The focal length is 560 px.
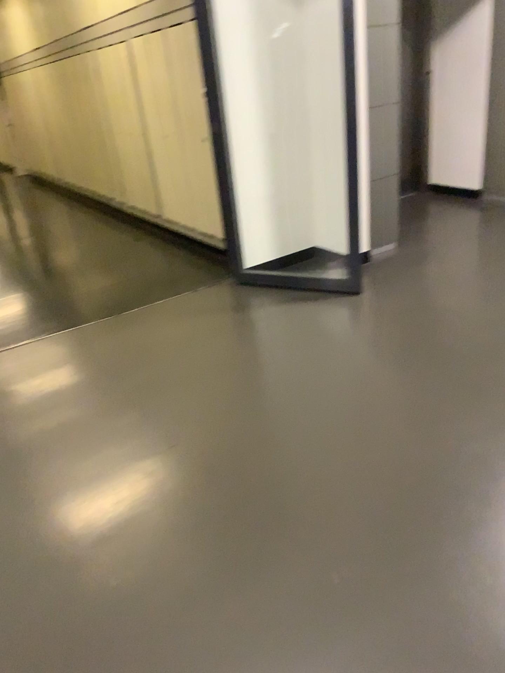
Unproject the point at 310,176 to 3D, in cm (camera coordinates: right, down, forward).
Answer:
(43, -112, 409)

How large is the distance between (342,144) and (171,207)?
1.68 meters

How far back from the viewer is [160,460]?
91.9 inches

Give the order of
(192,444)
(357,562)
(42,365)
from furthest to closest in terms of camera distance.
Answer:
(42,365)
(192,444)
(357,562)

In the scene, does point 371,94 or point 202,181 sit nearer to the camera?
point 371,94

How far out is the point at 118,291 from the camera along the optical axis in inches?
167

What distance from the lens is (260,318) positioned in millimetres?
3516

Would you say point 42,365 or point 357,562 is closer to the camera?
point 357,562

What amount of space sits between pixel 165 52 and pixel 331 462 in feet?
11.5

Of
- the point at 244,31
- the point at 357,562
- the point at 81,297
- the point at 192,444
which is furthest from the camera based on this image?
the point at 81,297

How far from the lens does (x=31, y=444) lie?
254cm

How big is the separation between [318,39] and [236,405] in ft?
8.42

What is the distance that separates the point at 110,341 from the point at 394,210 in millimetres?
2316

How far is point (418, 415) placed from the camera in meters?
2.40

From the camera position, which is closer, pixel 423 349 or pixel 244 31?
pixel 423 349

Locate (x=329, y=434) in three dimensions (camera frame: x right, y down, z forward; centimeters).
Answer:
(33, 45, 237)

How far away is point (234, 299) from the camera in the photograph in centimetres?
385

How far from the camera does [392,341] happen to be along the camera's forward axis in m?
3.02

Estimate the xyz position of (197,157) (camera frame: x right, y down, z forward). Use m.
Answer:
(-0.42, -1.34, 4.34)

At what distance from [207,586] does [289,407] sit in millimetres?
1014

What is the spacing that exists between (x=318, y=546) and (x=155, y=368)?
155cm

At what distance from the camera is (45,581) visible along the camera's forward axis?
1817 mm

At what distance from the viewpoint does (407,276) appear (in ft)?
12.7
